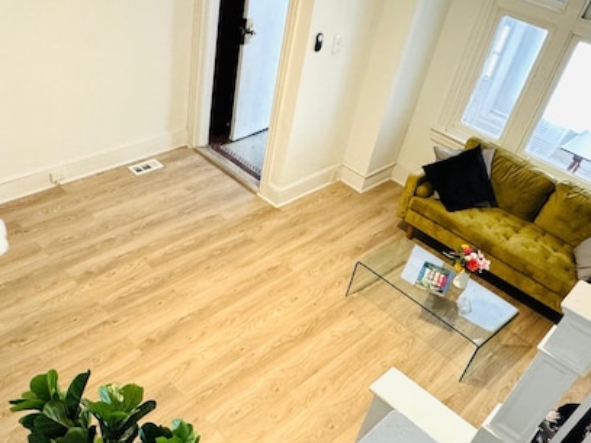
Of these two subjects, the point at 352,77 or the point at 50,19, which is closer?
the point at 50,19

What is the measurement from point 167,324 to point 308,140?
1.97m

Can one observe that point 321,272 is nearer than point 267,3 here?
Yes

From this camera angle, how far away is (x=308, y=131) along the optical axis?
434 centimetres

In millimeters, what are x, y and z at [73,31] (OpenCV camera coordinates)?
(-1550, -1322, 3657)

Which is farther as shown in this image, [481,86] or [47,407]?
[481,86]

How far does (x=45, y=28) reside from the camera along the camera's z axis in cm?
350

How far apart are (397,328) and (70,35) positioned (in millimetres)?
2987

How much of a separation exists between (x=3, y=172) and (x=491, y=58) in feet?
12.5

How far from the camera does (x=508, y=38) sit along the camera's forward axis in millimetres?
4269

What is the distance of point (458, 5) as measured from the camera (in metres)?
4.33

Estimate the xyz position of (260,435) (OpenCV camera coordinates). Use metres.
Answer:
(-0.18, 1.10, 2.70)

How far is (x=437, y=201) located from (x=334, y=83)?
121cm

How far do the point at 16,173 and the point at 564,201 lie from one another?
397 centimetres

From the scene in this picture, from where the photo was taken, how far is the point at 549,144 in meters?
4.30

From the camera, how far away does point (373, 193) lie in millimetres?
4872

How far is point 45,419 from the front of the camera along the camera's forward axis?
96 centimetres

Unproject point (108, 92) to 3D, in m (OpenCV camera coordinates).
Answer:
(-1.47, -1.01, 4.11)

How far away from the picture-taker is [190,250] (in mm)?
3801

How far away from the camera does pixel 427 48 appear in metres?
4.46

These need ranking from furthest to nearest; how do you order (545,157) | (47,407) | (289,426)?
(545,157)
(289,426)
(47,407)

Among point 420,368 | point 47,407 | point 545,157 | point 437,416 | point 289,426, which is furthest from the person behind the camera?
point 545,157

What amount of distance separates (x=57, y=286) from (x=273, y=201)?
73.4 inches
